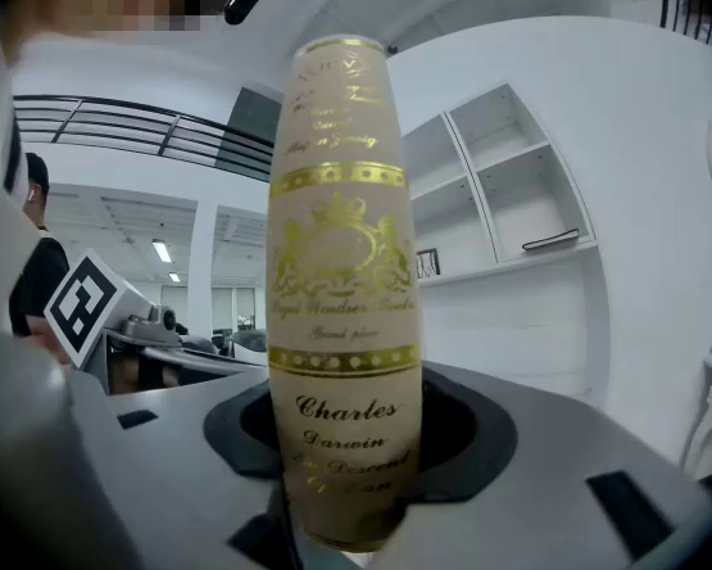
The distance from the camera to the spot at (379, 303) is 6.9 cm.
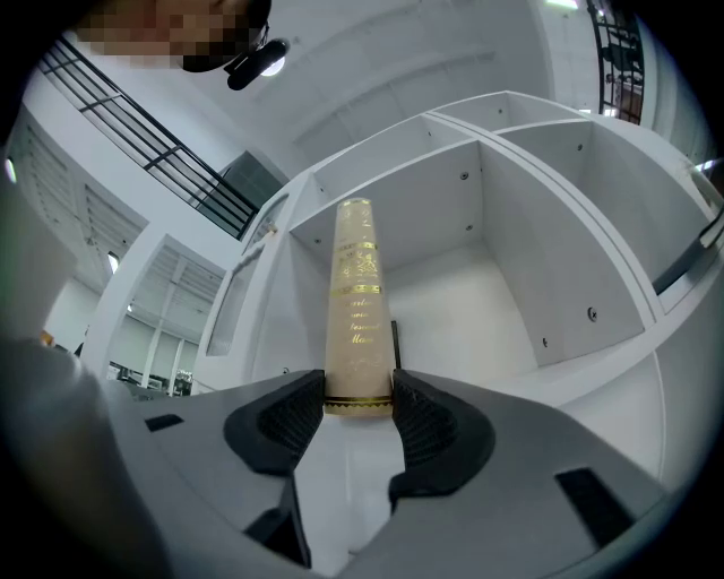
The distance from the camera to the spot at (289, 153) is 283.1 cm.
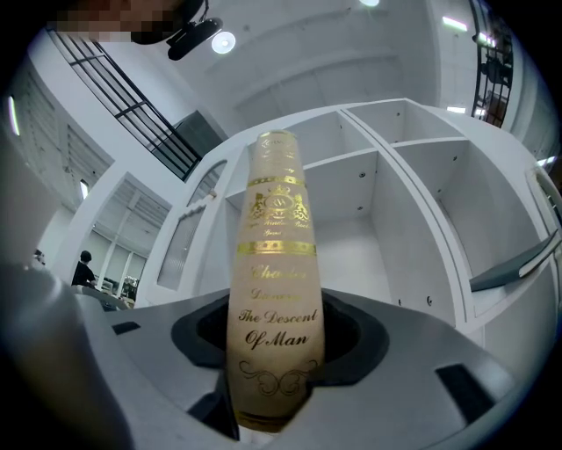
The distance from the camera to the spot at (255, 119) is 297.8 cm.
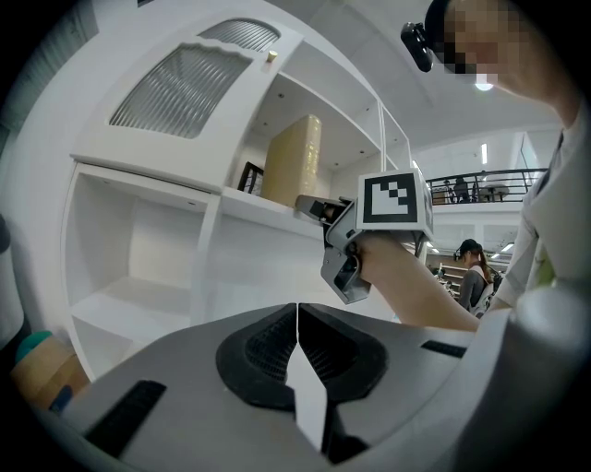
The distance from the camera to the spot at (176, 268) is 31.8 cm.
